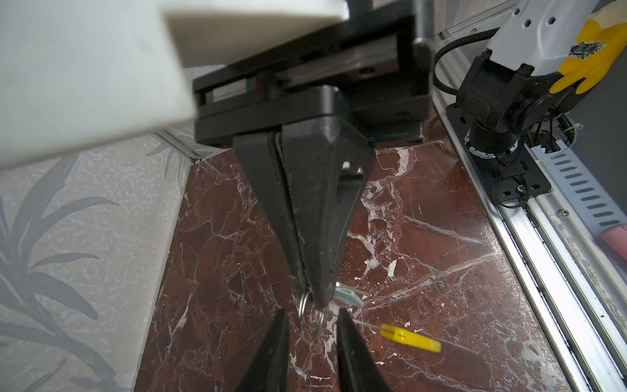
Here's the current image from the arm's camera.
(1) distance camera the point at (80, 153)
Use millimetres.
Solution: 503 millimetres
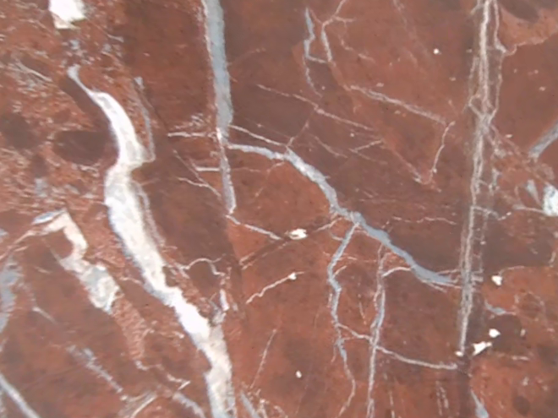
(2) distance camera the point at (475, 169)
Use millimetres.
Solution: 179 millimetres
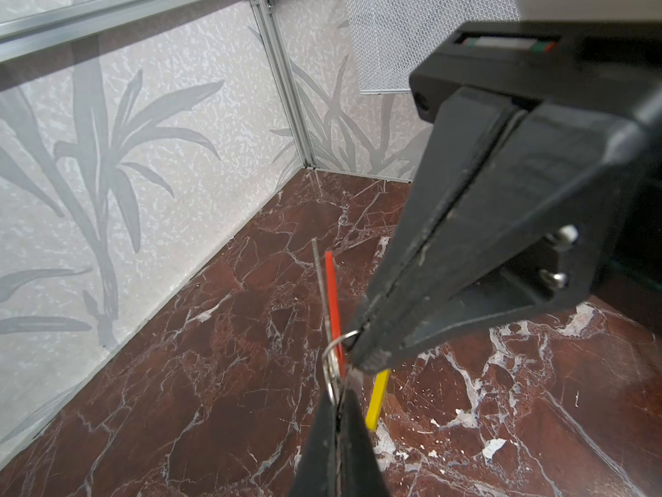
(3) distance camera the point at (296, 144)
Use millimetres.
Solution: 788 millimetres
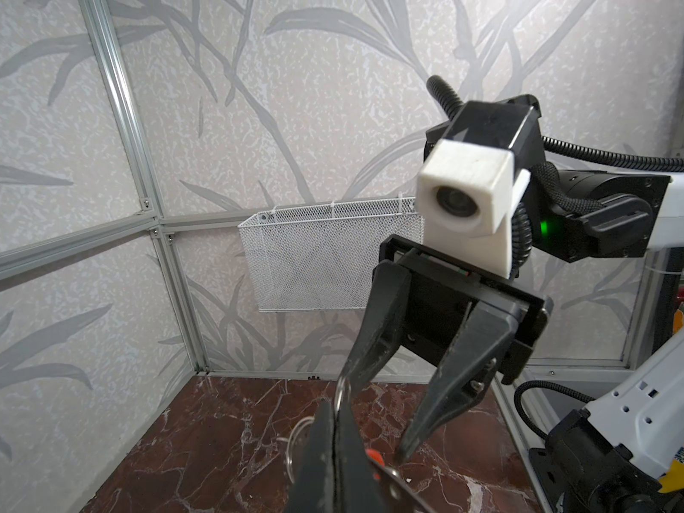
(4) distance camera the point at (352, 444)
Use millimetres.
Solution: 74 millimetres
